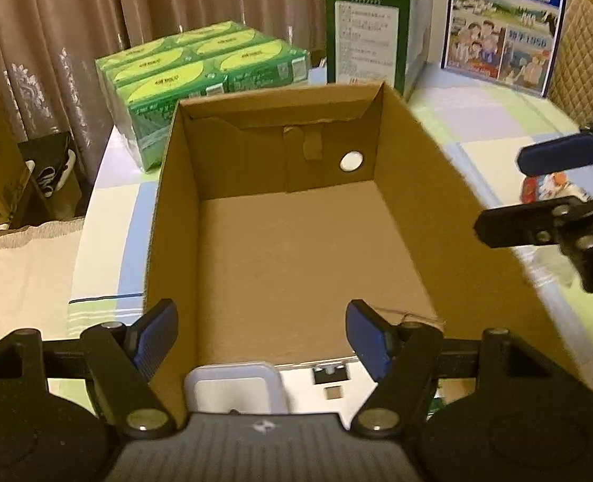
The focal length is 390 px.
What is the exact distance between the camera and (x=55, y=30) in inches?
44.14

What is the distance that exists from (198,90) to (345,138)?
0.627 feet

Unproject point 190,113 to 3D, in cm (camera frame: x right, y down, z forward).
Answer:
(-10.2, -12.3, 35.8)

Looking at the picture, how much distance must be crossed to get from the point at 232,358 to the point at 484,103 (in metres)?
0.582

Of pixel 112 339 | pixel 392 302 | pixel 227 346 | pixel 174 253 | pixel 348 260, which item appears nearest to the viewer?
pixel 112 339

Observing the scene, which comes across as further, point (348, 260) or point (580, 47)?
point (580, 47)

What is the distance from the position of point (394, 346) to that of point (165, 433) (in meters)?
0.067

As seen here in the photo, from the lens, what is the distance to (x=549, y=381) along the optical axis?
6.6cm

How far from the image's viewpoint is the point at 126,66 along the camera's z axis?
1.645 ft

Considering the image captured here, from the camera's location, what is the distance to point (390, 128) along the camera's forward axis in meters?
0.378

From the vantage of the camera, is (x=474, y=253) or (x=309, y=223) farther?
(x=309, y=223)

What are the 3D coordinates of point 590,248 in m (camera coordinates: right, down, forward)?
(0.097, 0.005, 0.103)

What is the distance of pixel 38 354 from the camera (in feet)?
0.241

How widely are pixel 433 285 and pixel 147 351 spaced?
280 millimetres

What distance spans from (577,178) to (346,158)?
1.182 ft

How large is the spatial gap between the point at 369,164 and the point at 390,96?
0.099 m

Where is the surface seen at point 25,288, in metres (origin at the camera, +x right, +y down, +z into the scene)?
(-0.559, 0.111, 0.677)

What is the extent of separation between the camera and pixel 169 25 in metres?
1.235

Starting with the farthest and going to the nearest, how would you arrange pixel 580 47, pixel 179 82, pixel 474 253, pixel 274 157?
1. pixel 580 47
2. pixel 179 82
3. pixel 274 157
4. pixel 474 253

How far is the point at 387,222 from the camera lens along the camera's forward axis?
412mm

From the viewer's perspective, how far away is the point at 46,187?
1.206 m

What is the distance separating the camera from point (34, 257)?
73.6 centimetres
